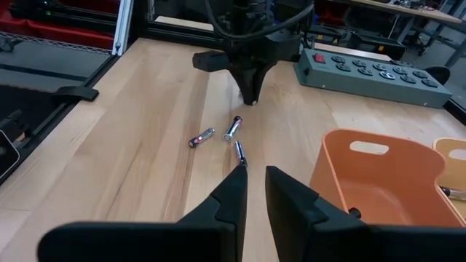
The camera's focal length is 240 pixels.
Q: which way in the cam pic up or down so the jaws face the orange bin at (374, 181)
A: Down.
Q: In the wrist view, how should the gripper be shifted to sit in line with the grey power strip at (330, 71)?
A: Right by 187 mm, up by 3 mm.
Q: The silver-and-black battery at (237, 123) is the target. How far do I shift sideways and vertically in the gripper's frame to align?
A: Left by 7 mm, down by 58 mm.
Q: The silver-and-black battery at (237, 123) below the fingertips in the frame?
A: No.
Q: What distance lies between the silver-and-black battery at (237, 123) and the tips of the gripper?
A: 252 mm.
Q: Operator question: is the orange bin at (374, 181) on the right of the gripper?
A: Yes.
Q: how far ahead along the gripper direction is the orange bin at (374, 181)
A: 156 mm.
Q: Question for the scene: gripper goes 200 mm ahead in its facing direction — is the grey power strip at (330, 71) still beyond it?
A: Yes.
